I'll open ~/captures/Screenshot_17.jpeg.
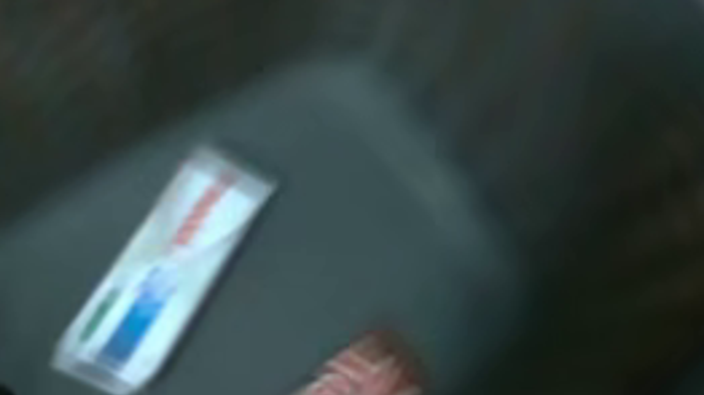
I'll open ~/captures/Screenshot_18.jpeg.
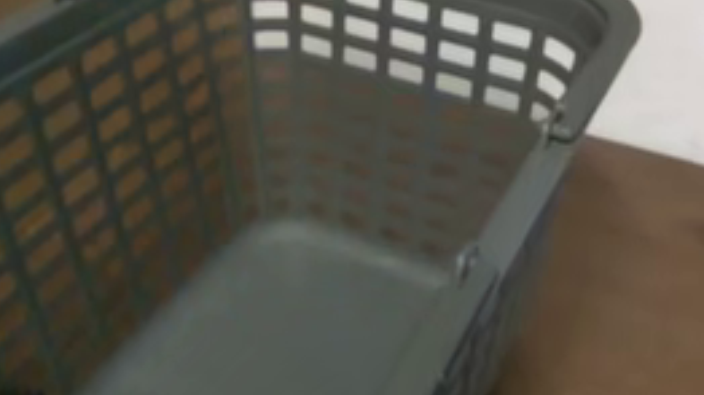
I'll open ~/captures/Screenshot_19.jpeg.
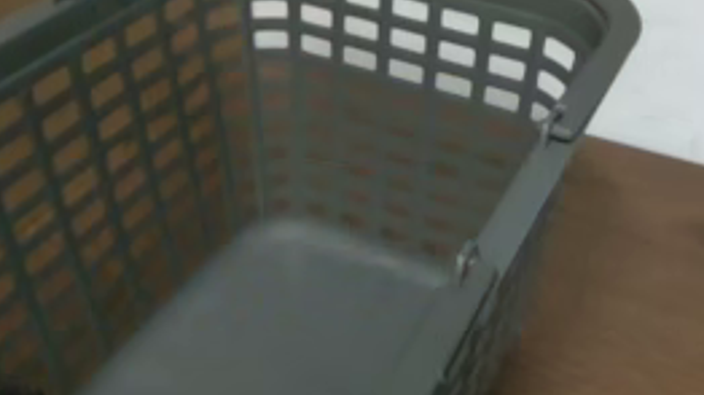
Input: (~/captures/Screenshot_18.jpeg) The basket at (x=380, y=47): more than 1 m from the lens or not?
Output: no
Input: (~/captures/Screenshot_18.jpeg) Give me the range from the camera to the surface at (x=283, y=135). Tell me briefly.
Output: It's 0.651 m away.
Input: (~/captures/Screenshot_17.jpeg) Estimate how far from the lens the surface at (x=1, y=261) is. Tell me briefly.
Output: The surface at (x=1, y=261) sits about 0.500 m away.
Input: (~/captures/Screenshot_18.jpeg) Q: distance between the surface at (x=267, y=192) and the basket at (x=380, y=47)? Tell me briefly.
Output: 0.161 m
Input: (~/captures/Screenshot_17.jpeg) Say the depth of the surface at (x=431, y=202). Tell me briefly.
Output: Approximately 0.540 m.
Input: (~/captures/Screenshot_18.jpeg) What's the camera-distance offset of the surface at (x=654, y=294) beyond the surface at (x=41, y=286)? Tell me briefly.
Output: The gap is 0.163 m.
